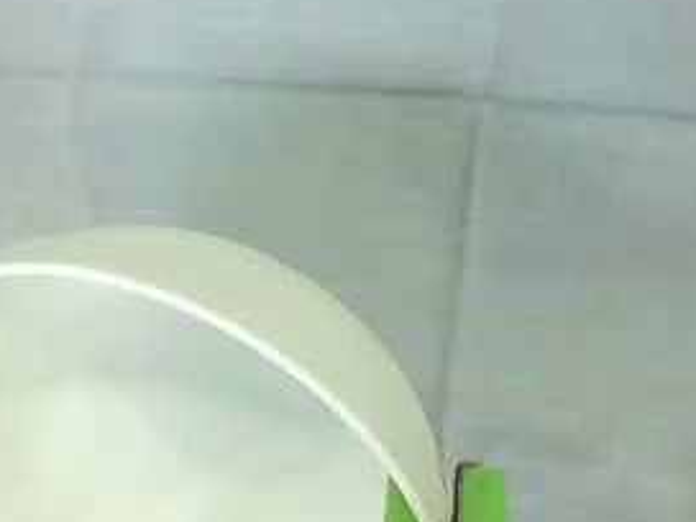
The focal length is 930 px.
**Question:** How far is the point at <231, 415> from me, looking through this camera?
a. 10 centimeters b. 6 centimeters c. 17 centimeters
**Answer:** c.

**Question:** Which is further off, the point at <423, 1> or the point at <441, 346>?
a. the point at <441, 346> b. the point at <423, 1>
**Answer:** a.

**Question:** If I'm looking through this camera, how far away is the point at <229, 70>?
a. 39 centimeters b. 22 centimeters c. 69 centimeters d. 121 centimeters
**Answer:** b.

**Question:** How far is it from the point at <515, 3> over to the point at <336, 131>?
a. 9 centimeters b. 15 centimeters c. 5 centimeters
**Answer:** c.

